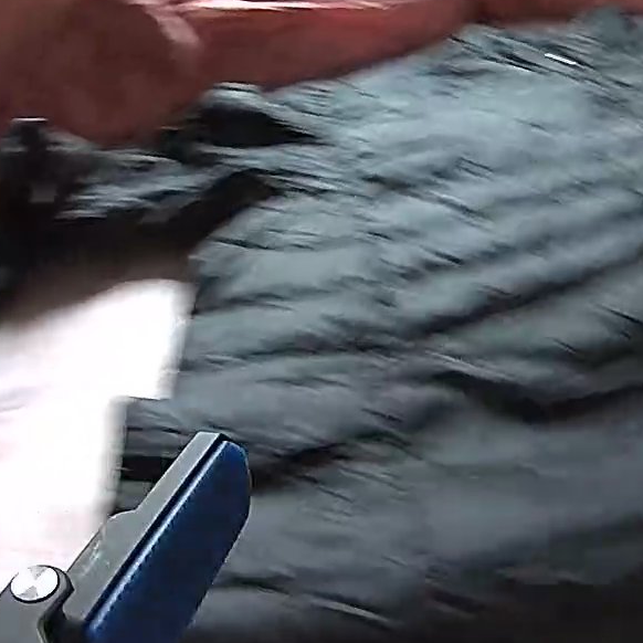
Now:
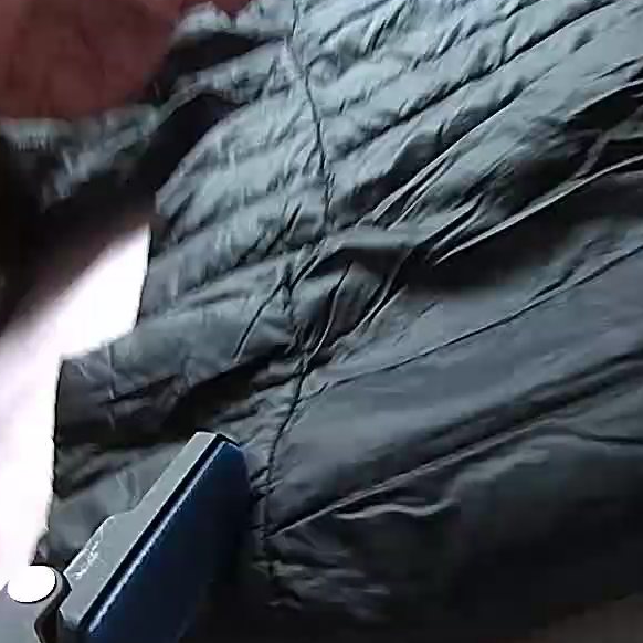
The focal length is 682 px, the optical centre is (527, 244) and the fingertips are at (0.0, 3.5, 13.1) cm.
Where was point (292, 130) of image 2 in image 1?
[347, 240]
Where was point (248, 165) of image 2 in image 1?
[299, 257]
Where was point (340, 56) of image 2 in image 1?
[387, 183]
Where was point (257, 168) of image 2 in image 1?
[309, 264]
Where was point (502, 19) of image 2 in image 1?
[551, 201]
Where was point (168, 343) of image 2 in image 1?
[267, 411]
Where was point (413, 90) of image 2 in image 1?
[473, 242]
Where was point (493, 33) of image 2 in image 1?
[545, 212]
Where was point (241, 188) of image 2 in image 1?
[295, 278]
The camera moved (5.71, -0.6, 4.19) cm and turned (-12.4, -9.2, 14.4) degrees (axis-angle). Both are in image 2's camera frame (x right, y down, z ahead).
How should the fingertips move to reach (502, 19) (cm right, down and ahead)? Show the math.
Match in image 1: (551, 201)
Lens distortion: small
With the camera's turn undone = (551, 201) rotated by (12.4, 9.2, -14.4) degrees = (633, 28)
Shift in x = 633 − 502 = 131 px
Pixels from centre = 633 − 527 = 106 px
Depth = (focal length × move right − pixels from centre × move ahead) / shift = (682 × 5.71 − 106 × 4.19) / 131 = (3894.22 − 444.14) / 131 = 3450.08 / 131 = 26.3 cm
Right of the camera ≈ -1.0 cm
Down from the camera ≈ -9.0 cm
Offset = (right, down, depth) − fingertips = (-1.0, -9.0, 26.3) − (0.0, 3.5, 13.1) = (-1.0, -12.5, 13.2) cm
Between the fingers? no
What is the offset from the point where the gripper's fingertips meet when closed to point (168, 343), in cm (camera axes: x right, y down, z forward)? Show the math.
Match in image 1: (267, 411)
Lens distortion: too large to triangulate
Depth ≈ 15.2 cm
Right of the camera ≈ -9.0 cm
Down from the camera ≈ 2.5 cm
Offset = (right, down, depth) − fingertips = (-9.0, 2.5, 15.2) − (0.0, 3.5, 13.1) = (-9.0, -1.0, 2.1) cm
Between the fingers? no
